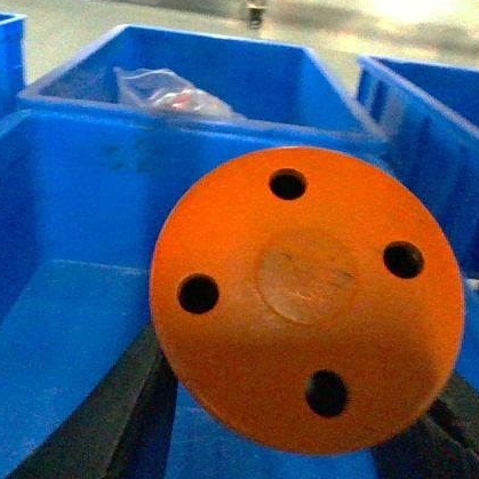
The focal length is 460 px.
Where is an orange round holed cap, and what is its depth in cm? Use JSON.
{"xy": [306, 285], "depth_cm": 6.4}
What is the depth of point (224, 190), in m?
0.070
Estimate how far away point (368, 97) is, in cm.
78.1
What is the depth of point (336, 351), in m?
0.065
